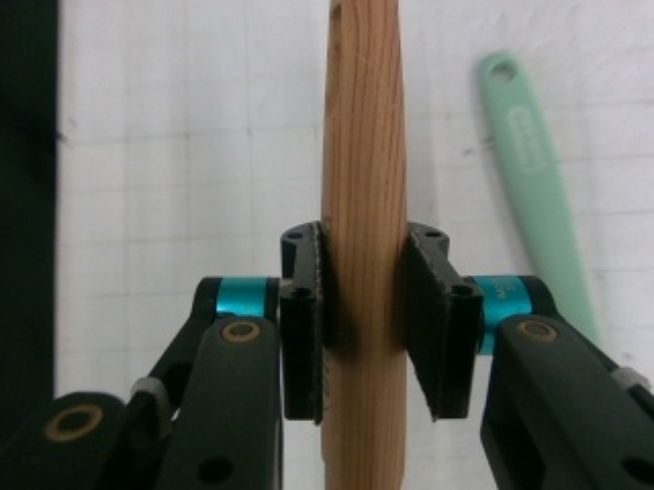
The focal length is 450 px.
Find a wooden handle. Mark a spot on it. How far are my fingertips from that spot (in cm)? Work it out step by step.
Where the fingertips would meet: pixel (350, 270), depth ~ 11.2 cm
Wooden handle: pixel (364, 219), depth ~ 9.2 cm
Ahead = object depth - fingertip depth = 9.2 - 11.2 = -2.0 cm
Right of the fingertips ~ 0.1 cm
Down from the fingertips ~ -1.2 cm
Distance = sqrt(ahead**2 + right**2 + down**2) = sqrt((-2.0)**2 + 0.1**2 + (-1.2)**2) = 2.3 cm
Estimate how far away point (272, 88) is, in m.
0.166
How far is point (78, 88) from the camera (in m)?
0.172
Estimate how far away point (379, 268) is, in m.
0.093
